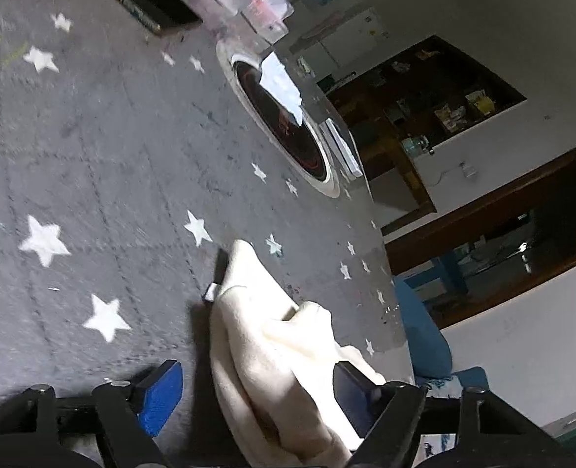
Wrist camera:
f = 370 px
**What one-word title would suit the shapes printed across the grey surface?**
Stars

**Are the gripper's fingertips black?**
Yes, the gripper's fingertips are black.

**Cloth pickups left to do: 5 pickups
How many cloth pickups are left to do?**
5 pickups

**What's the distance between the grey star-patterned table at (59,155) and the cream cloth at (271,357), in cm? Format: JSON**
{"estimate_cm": 14.8}

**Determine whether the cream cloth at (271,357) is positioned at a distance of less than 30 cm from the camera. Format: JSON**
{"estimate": true}

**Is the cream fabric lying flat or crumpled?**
Crumpled and bunched up

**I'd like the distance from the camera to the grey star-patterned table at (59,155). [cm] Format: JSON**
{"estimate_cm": 16.0}

